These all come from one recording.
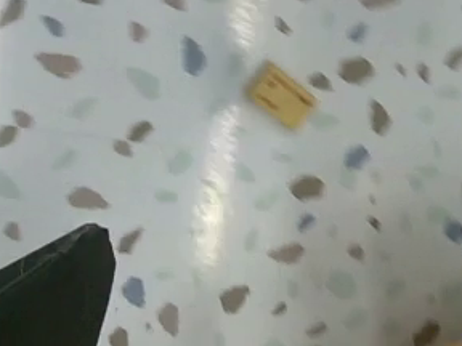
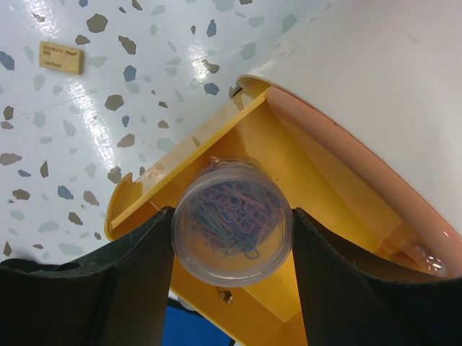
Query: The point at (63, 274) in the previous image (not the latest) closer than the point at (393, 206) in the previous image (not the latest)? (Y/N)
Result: Y
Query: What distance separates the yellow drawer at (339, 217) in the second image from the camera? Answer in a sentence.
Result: I'd say 0.258 m.
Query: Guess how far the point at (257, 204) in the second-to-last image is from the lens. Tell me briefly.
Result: Close to 0.356 m.
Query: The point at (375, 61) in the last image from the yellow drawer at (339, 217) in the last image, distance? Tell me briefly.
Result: ~0.175 m
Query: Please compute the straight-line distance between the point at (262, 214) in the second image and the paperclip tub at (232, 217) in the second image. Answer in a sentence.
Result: My estimate is 0.014 m.
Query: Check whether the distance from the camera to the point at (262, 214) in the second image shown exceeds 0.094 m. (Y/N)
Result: Y
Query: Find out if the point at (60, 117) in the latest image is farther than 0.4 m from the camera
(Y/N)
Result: N
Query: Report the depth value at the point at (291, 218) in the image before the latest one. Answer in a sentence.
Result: The camera is 0.360 m from the point at (291, 218) in the image before the latest one.
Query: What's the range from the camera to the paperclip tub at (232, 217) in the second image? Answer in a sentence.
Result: Its depth is about 0.134 m.
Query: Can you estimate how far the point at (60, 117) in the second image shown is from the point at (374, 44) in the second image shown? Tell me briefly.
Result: roughly 0.284 m
